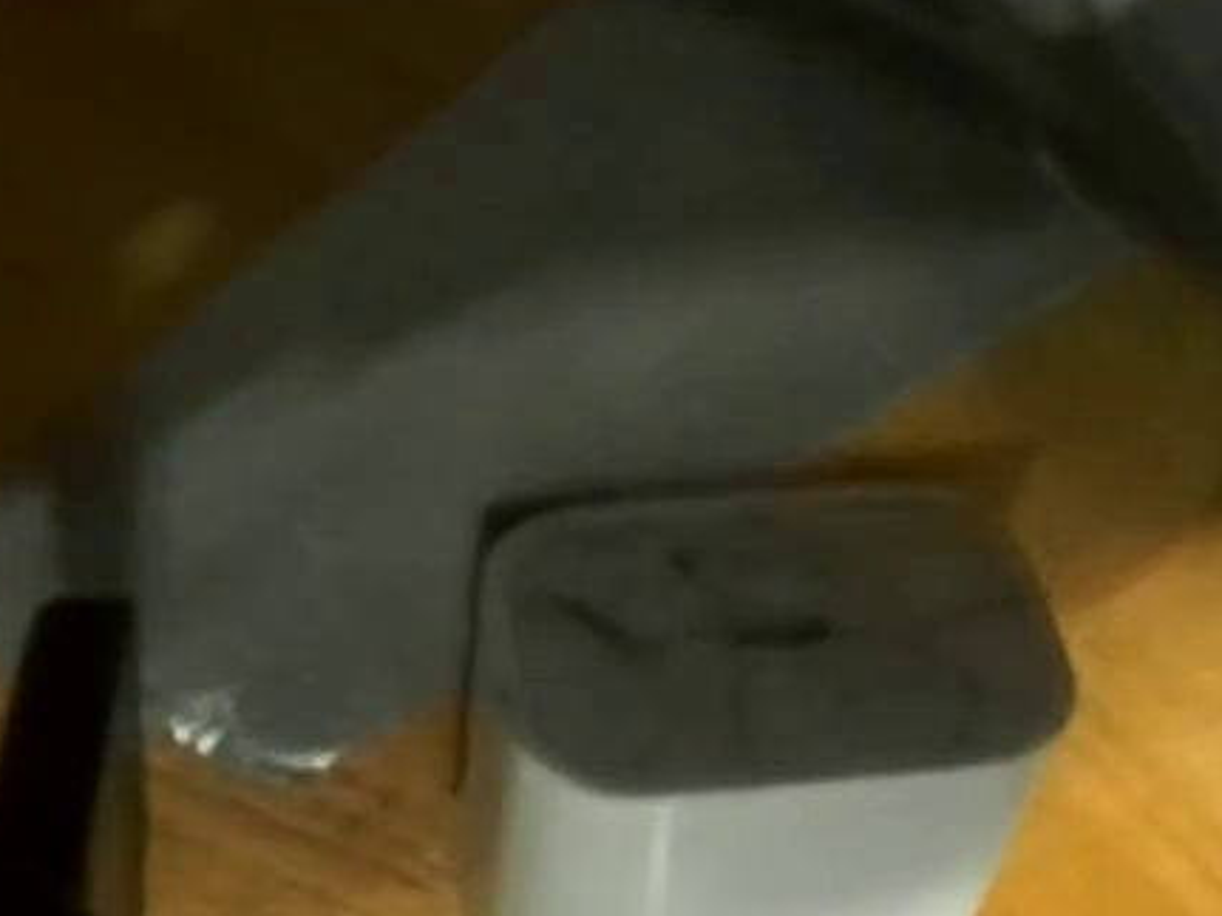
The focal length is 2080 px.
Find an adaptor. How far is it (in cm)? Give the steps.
Pixel: (732, 857)
Opposite edges: (464, 782), (1045, 760)
Size in the image = √((1045 − 464)² + (782 − 760)²) = 581 px
Actual size ≈ 4.4 cm
Depth = focal length × actual size ÷ size in the image = 2080 × 4.4 ÷ 581 = 15.8 cm
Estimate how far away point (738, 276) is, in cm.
15.0
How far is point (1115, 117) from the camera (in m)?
0.109
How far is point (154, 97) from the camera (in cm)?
13.4
